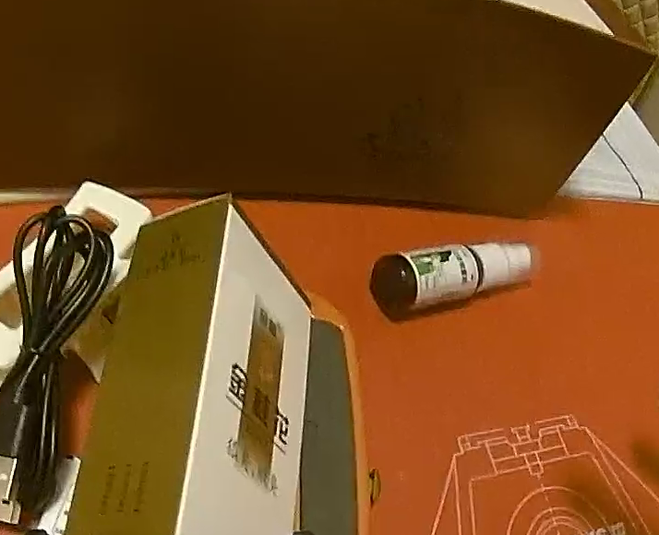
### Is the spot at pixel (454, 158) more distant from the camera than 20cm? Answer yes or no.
Yes

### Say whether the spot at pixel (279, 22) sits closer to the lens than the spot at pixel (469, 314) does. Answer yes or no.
Yes

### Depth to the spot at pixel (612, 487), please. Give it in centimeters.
28.2cm

